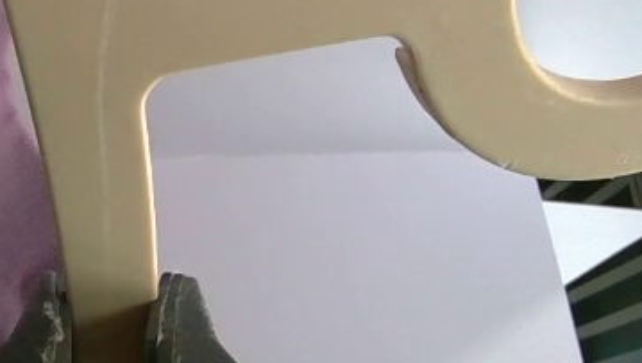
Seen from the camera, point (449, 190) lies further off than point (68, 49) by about 93 cm.
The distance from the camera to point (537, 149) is 12 cm.
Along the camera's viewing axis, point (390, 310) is 95 cm out.
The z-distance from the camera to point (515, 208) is 102 cm.
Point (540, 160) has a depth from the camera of 12 cm.
